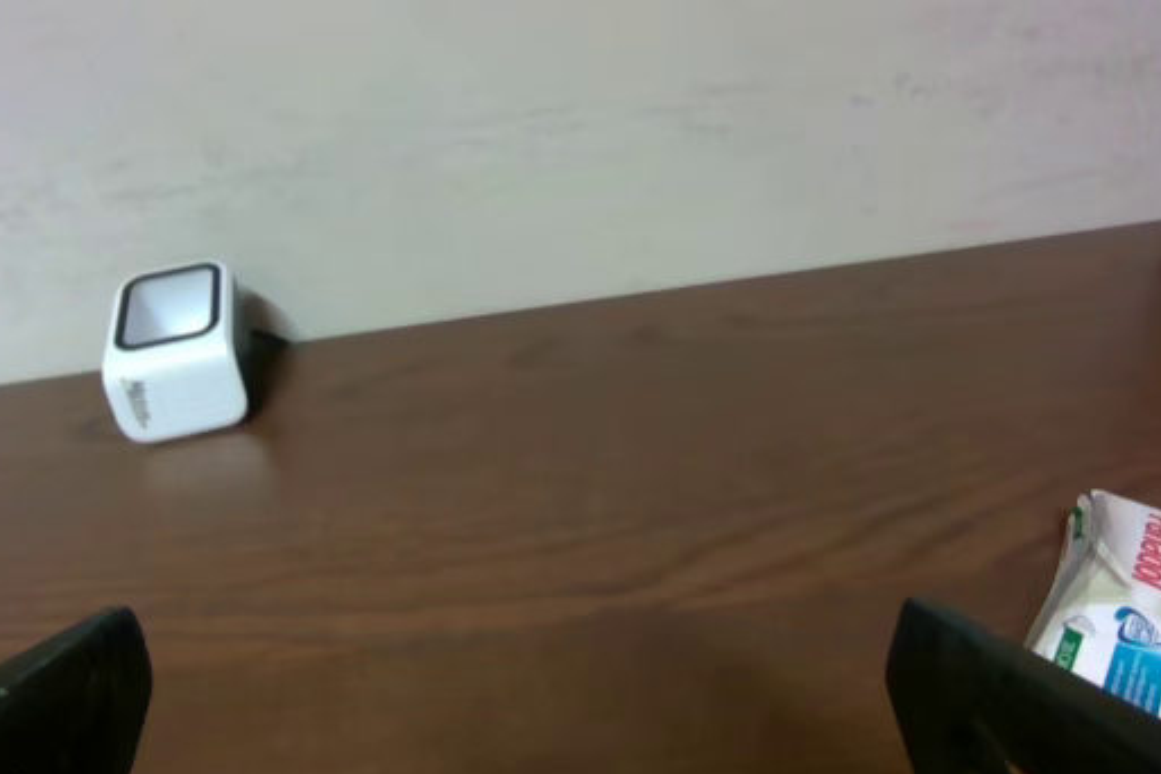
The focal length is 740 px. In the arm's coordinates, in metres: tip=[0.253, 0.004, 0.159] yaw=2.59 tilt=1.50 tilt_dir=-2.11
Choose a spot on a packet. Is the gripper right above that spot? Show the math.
Packet: pixel (1137, 618)
Where the gripper would land: below the image
Gap right in the image ~ 0.193 m
Gap up in the image ~ 0.119 m
Image right, in the arm's axes = (cos(yaw), sin(yaw)) = (cos(2.59), sin(2.59)) = (-0.852, 0.524)
Image up, in the arm's axes = (-sin(yaw), cos(yaw)) = (-0.524, -0.852)
Move = gap right * image right + gap up * image up = 0.193 * (-0.852, 0.524) + 0.119 * (-0.524, -0.852) = (-0.227, 0.000) m
Goal = tip + move = (0.253, 0.004) + (-0.227, 0.000) = (0.026, 0.004) m
Distance to move = sqrt((-0.227)**2 + 0.000**2) = 0.227 m
Lined up (within 0.02 m)? 0.227 >= 0.02, so no
